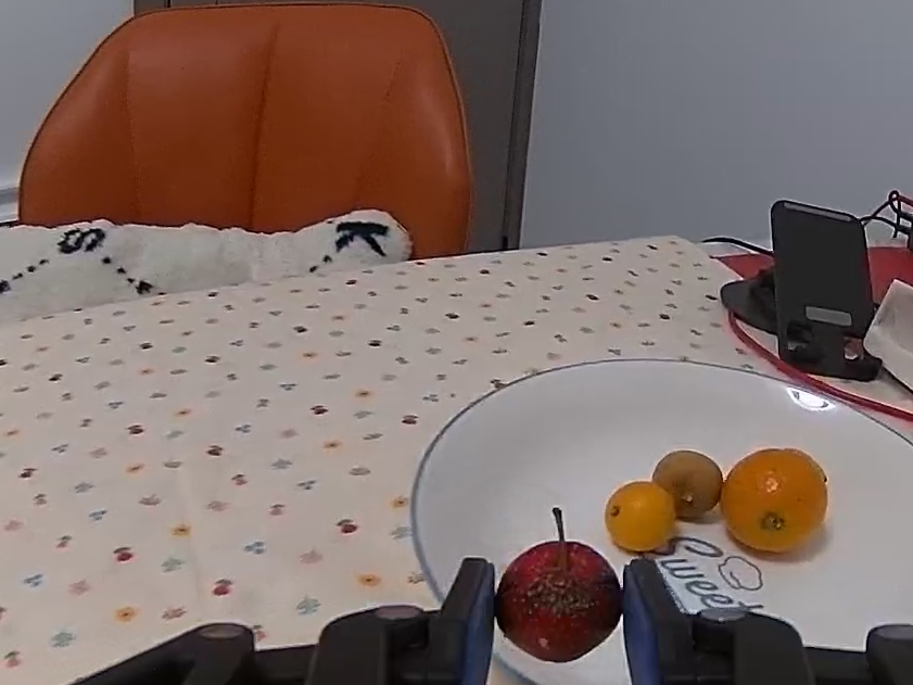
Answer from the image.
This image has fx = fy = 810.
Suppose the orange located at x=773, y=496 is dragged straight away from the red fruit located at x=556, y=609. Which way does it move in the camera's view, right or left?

Right.

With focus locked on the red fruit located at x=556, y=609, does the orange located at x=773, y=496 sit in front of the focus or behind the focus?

Behind the focus.

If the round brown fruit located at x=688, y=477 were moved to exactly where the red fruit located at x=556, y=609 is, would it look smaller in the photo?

No.

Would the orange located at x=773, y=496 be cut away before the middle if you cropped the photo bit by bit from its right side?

Yes.

